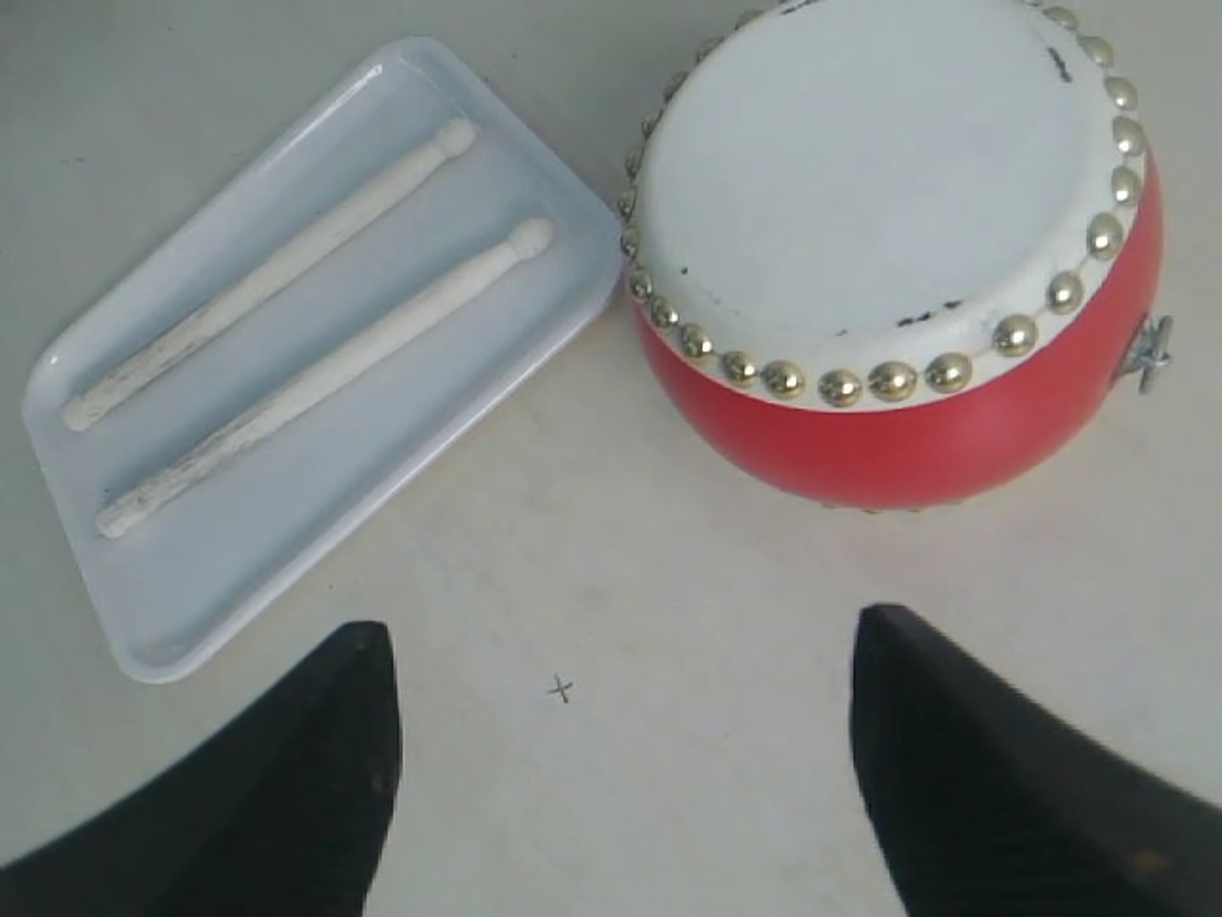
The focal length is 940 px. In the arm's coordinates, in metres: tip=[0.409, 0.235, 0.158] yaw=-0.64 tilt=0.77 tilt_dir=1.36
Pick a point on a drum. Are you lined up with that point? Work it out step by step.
Drum: pixel (892, 205)
Spot straight below the gripper: (827, 721)
Offset right in the image ≈ 0.036 m
Offset up in the image ≈ 0.107 m
Image right, in the arm's axes = (cos(yaw), sin(yaw)) = (cos(-0.64), sin(-0.64)) = (0.802, -0.597)
Image up, in the arm's axes = (-sin(yaw), cos(yaw)) = (0.597, 0.802)
Move = offset right · image right + offset up · image up = 0.036 · (0.802, -0.597) + 0.107 · (0.597, 0.802) = (0.093, 0.064) m
Target = tip + move = (0.409, 0.235) + (0.093, 0.064) = (0.502, 0.299) m
Length of the move = √(0.093² + 0.064²) = 0.113 m
Lined up (within 0.02 m)? 0.113 ≥ 0.02, so no
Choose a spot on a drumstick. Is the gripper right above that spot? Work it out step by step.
Drumstick: pixel (451, 142)
Spot straight below the gripper: (827, 721)
Offset right in the image ≈ -0.143 m
Offset up in the image ≈ 0.235 m
Image right, in the arm's axes = (cos(yaw), sin(yaw)) = (cos(-0.64), sin(-0.64)) = (0.802, -0.597)
Image up, in the arm's axes = (-sin(yaw), cos(yaw)) = (0.597, 0.802)
Move = offset right · image right + offset up · image up = -0.143 · (0.802, -0.597) + 0.235 · (0.597, 0.802) = (0.026, 0.274) m
Target = tip + move = (0.409, 0.235) + (0.026, 0.274) = (0.435, 0.509) m
Length of the move = √(0.026² + 0.274²) = 0.275 m
Lined up (within 0.02 m)? 0.275 ≥ 0.02, so no
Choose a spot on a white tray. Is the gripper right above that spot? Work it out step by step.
White tray: pixel (176, 587)
Spot straight below the gripper: (827, 721)
Offset right in the image ≈ -0.256 m
Offset up in the image ≈ 0.051 m
Image right, in the arm's axes = (cos(yaw), sin(yaw)) = (cos(-0.64), sin(-0.64)) = (0.802, -0.597)
Image up, in the arm's axes = (-sin(yaw), cos(yaw)) = (0.597, 0.802)
Move = offset right · image right + offset up · image up = -0.256 · (0.802, -0.597) + 0.051 · (0.597, 0.802) = (-0.175, 0.194) m
Target = tip + move = (0.409, 0.235) + (-0.175, 0.194) = (0.234, 0.429) m
Length of the move = √((-0.175)² + 0.194²) = 0.261 m
Lined up (within 0.02 m)? 0.261 ≥ 0.02, so no
